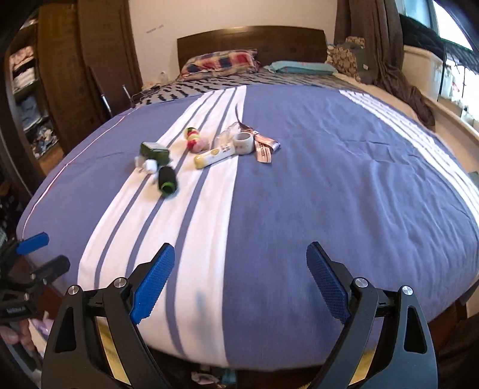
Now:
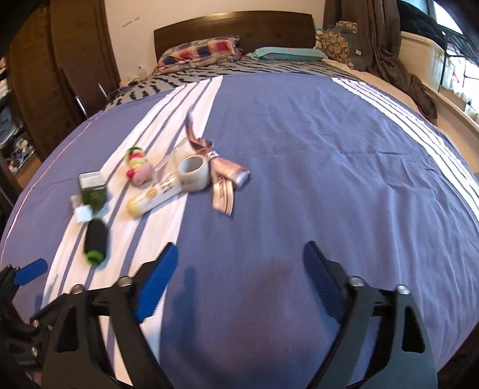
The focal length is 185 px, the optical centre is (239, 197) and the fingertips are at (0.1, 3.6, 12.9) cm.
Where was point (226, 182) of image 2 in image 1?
[265, 147]
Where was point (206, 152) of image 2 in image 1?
[251, 131]
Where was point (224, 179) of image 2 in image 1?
[264, 146]
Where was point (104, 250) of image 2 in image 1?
[175, 185]
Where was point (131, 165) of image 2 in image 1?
[189, 138]
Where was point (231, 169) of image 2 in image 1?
[268, 140]
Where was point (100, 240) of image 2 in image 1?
[173, 178]
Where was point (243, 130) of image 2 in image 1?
[271, 124]
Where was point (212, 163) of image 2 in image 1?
[256, 136]
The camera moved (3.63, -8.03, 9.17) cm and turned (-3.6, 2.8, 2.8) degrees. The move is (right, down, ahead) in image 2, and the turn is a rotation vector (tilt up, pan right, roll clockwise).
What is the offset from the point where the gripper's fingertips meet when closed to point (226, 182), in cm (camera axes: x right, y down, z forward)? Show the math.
Match in image 1: (265, 147)
Lens distortion: small
Without the rotation = (265, 147) rotated by (3.6, -2.8, -2.8) degrees = (253, 134)
Shift in y = 134 − 182 = -48 px
Pixels from centre = 134 − 197 = -63 px
Depth = (focal length × move down − pixels from centre × move ahead) ÷ shift = (185 × (-8.03) − (-63) × 9.17) ÷ (-48) = (-1485.55 − (-577.71)) ÷ (-48) = -907.84 ÷ (-48) = 18.9 cm
Right of the camera = (x − centre x) × depth ÷ focal length = (226 − 239) × 18.9 ÷ 185 = -1.3 cm
Down from the camera = (y − centre y) × depth ÷ focal length = (182 − 197) × 18.9 ÷ 185 = -1.5 cm
Offset = (right, down, depth) − fingertips = (-1.3, -1.5, 18.9) − (0.1, 3.6, 12.9) = (-1.4, -5.1, 6.0) cm
If I closed now, would that point be between the fingertips? no
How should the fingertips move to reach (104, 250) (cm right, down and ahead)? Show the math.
Match in image 1: (175, 185)
Lens distortion: too large to triangulate
Depth ≈ 14.1 cm
Right of the camera ≈ -13.3 cm
Down from the camera ≈ 5.2 cm
Offset = (right, down, depth) − fingertips = (-13.3, 5.2, 14.1) − (0.1, 3.6, 12.9) = (-13.4, 1.6, 1.2) cm
If I closed now, would that point be between the fingertips? no
